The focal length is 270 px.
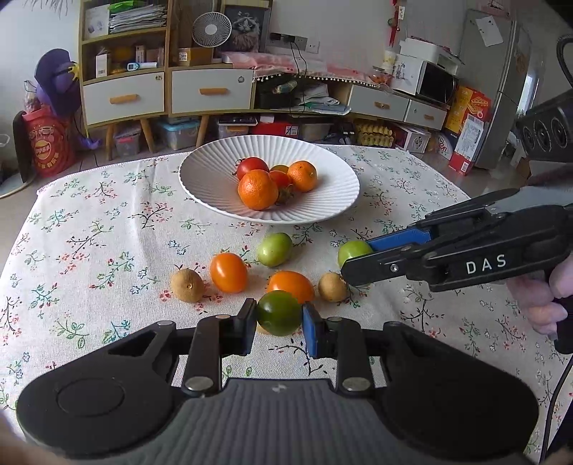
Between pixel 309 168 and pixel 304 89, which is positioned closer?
pixel 309 168

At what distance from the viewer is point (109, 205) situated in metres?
0.278

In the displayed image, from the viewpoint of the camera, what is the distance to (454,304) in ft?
0.765

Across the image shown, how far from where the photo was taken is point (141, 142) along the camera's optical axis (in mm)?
1057

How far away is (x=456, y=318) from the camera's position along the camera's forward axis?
8.63 inches

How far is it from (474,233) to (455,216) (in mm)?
66

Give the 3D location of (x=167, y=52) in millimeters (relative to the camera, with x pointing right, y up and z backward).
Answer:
(-438, 761, -785)

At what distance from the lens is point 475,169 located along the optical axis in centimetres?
173.8

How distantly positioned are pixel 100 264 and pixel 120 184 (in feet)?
0.484

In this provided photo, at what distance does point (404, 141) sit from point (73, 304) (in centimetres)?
186.6

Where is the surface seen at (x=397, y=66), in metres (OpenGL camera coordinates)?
(0.776, 1.165, -1.328)

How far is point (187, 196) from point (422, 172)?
1.478 ft

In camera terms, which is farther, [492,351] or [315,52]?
[315,52]

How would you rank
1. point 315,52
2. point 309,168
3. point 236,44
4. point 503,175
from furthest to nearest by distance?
point 503,175 > point 315,52 > point 236,44 > point 309,168

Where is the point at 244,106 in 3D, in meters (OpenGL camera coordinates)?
(-0.155, 0.625, -1.080)

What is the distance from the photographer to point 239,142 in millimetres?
355

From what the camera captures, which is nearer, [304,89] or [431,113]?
[304,89]

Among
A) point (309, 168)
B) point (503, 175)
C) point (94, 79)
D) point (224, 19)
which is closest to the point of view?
point (309, 168)

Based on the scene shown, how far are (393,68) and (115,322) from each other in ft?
6.286

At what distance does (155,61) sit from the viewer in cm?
85.5

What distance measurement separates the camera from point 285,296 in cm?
15.3

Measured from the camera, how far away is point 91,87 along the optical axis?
72.3cm

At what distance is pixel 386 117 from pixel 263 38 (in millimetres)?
844
